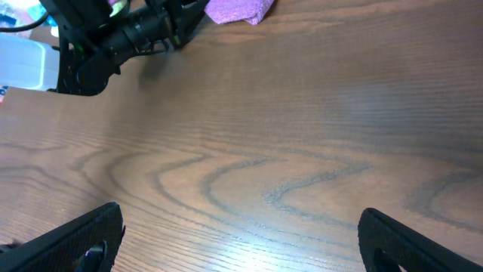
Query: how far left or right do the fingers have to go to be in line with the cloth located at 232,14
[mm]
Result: left by 14
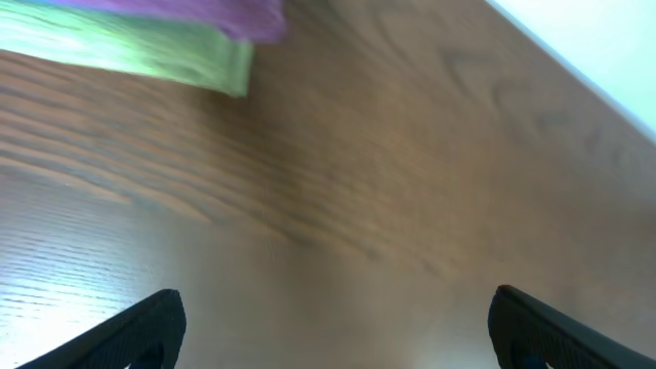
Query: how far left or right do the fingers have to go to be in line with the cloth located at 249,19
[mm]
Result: left by 60
